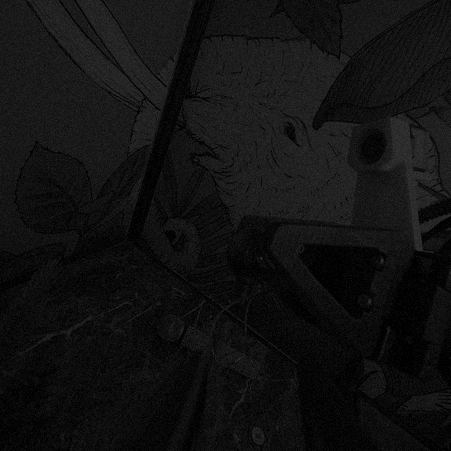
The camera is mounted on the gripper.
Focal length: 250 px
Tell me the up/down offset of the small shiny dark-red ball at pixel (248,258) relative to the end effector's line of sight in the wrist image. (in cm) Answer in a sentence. In the tool frame, the up-or-down offset from the tool line to the small shiny dark-red ball at pixel (248,258) is 2.1 cm up.
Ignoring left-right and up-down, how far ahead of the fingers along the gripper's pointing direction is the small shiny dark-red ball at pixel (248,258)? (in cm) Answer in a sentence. The along-axis distance from the fingertips to the small shiny dark-red ball at pixel (248,258) works out to 3.3 cm.
